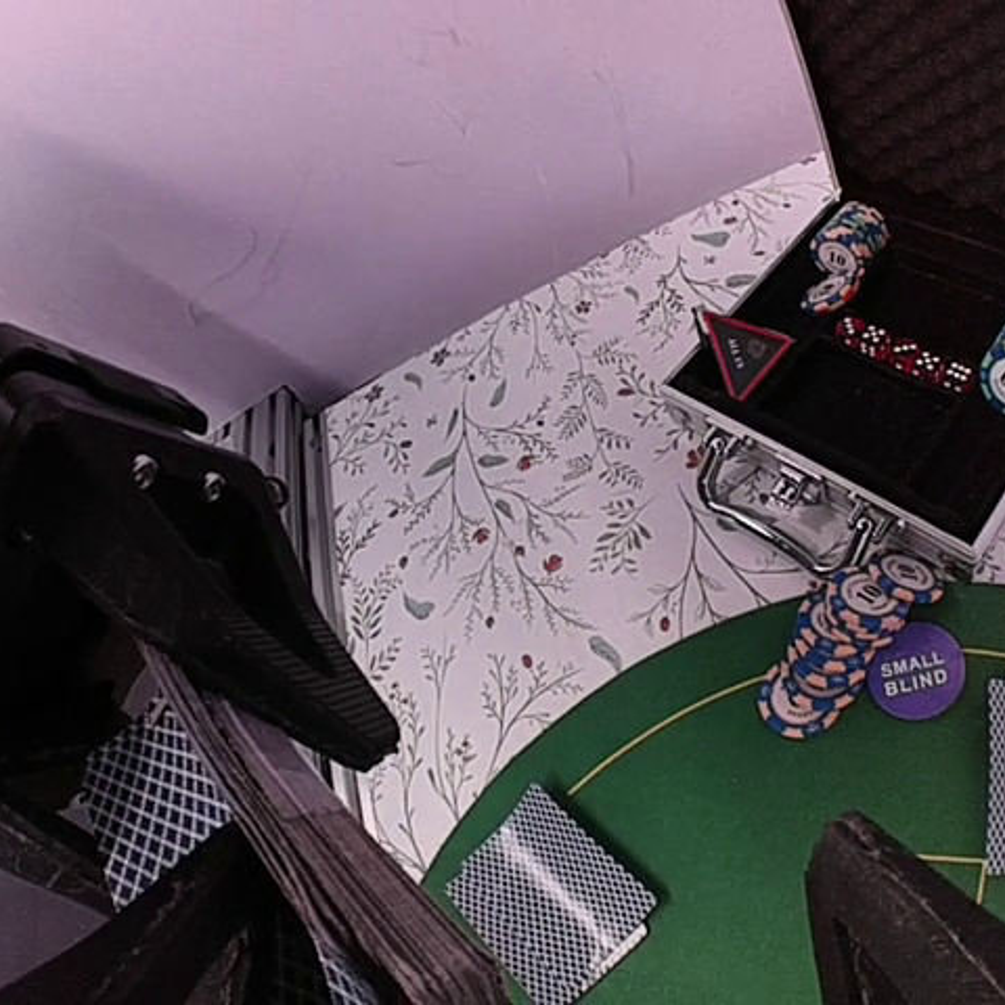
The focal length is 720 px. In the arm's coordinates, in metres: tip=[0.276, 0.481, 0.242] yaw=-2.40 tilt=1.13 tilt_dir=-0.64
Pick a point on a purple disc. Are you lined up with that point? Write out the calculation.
Purple disc: pixel (918, 675)
Going straight down, the gripper lands at: (747, 918)
Gap right in the picture ≈ 0.094 m
Gap up in the picture ≈ 0.092 m
Picture right, in the arm's axes = (cos(yaw), sin(yaw)) = (cos(-2.40), sin(-2.40)) = (-0.737, -0.675)
Picture up, in the arm's axes = (-sin(yaw), cos(yaw)) = (0.675, -0.737)
Move = gap right · picture right + gap up · picture up = 0.094 · (-0.737, -0.675) + 0.092 · (0.675, -0.737) = (-0.007, -0.131) m
Goal = tip + move = (0.276, 0.481) + (-0.007, -0.131) = (0.269, 0.350) m
Length of the move = √((-0.007)² + (-0.131)²) = 0.131 m
Lined up (within 0.02 m)? 0.131 ≥ 0.02, so no
